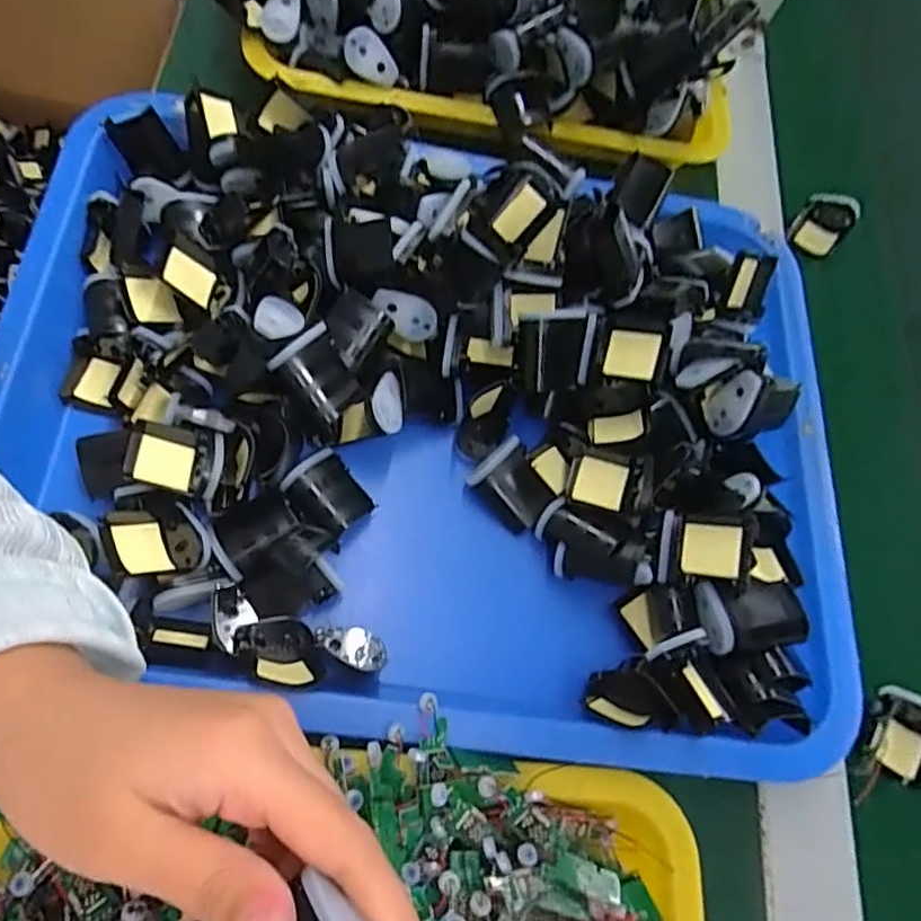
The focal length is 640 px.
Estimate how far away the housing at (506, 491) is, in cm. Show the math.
Endpoints: (480, 462), (540, 522)
Physical span ≈ 4.6 cm
Apparent span = sqrt((540 - 480)^2 + (522 - 462)^2) = 85 px
Distance = focal length * physical span / apparent span = 640 * 4.6 / 85 = 34.6 cm
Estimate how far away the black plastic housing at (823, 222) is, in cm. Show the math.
Endpoints: (845, 195), (802, 257)
Physical span ≈ 5.4 cm
Apparent span = sqrt((845 - 802)^2 + (257 - 195)^2) = 75 px
Distance = focal length * physical span / apparent span = 640 * 5.4 / 75 = 46.1 cm
